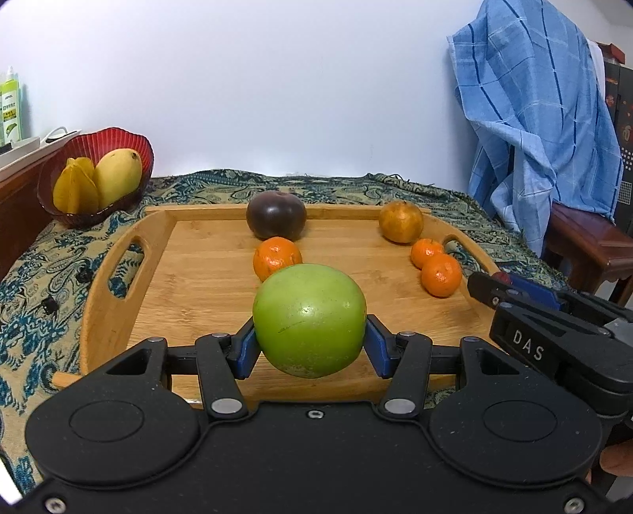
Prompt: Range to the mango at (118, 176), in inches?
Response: roughly 13.5 inches

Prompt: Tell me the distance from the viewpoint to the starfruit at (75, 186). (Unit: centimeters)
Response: roughly 29.5 centimeters

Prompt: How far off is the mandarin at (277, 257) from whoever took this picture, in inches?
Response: roughly 9.4 inches

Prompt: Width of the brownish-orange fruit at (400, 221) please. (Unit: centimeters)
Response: roughly 5.3 centimeters

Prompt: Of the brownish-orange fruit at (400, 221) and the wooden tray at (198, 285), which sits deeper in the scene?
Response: the brownish-orange fruit

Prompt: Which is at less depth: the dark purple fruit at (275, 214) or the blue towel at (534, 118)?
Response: the dark purple fruit

